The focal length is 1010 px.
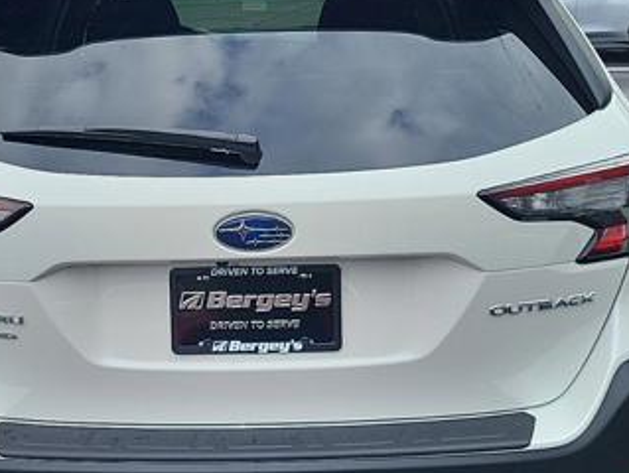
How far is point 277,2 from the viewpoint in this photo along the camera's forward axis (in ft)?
7.94

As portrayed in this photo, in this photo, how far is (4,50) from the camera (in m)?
2.36

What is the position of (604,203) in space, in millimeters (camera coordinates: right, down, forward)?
(614, -69, 2218)

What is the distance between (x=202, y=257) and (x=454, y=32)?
0.84 metres

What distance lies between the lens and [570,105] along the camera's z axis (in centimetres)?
233

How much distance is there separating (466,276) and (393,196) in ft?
0.77

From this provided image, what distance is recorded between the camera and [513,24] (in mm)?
2454

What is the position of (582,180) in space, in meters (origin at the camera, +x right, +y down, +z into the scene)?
(0.56, -0.12, 2.19)

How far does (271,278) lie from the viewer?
6.94ft

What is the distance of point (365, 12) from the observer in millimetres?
2428

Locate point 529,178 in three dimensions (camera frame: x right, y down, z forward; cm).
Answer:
(44, -12, 216)

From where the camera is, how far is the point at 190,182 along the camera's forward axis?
2082 mm

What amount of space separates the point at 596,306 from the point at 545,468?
1.20ft

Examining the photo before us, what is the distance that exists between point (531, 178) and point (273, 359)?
0.66 metres

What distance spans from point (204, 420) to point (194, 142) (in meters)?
0.60

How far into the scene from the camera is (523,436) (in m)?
2.21

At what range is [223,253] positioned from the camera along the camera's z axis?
2.08 m

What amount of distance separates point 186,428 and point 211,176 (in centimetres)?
55
